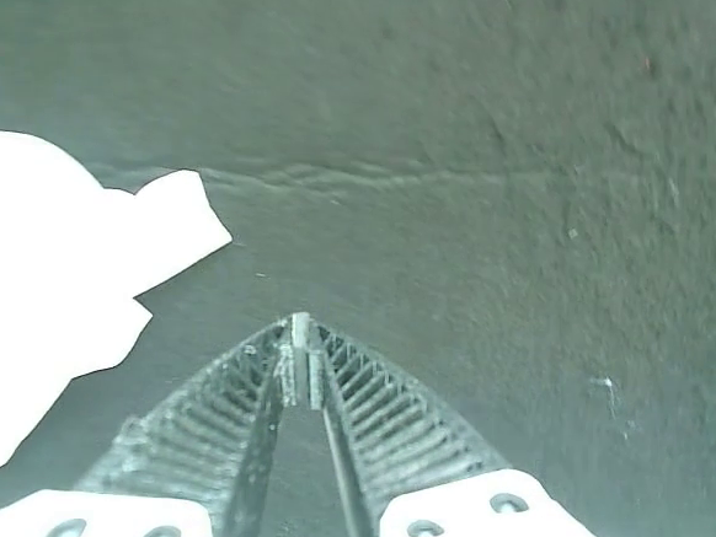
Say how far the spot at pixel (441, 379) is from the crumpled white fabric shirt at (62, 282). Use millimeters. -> 179mm
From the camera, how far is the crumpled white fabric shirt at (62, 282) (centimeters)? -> 24.9cm
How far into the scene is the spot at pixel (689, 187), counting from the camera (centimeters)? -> 24.9cm
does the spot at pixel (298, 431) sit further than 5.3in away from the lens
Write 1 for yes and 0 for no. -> 1
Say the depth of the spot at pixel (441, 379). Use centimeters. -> 27.2cm
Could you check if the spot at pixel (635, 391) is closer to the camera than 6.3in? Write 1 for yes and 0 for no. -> 0
